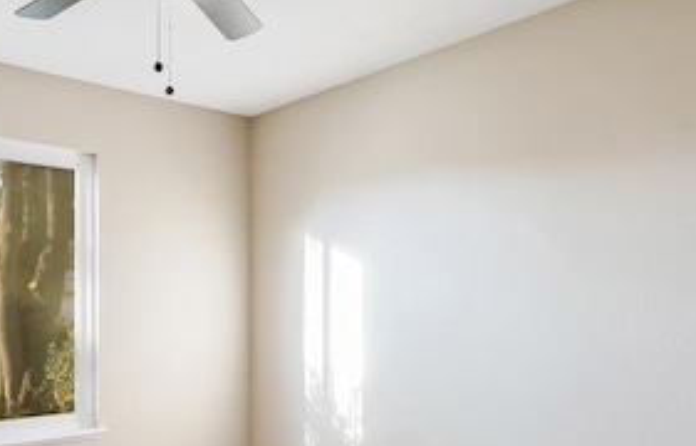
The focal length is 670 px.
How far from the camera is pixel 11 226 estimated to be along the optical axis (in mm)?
3395

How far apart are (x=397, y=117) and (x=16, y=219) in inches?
82.4

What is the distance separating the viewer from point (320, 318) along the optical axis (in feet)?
12.7

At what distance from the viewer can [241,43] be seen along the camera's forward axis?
3.22 m

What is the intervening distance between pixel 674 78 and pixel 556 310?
964 mm

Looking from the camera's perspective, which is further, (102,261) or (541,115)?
(102,261)

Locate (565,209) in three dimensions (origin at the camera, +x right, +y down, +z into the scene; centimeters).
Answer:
(87, -4, 294)

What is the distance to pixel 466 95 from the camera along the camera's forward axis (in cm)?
334

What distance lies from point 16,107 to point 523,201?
255 centimetres

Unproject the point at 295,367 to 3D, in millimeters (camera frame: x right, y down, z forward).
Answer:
(-335, 892, 3985)

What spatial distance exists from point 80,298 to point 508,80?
248 centimetres

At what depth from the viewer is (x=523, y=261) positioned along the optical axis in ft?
9.96

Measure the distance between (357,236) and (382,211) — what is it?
0.21 metres

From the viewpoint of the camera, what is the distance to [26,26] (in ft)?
9.57

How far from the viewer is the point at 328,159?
396 centimetres

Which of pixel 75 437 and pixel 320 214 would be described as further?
pixel 320 214

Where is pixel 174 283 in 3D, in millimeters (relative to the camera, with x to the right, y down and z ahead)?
(-1069, 375, 3938)

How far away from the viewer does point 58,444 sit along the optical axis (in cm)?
329

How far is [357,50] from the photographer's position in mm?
3421

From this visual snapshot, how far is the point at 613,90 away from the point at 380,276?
4.48ft
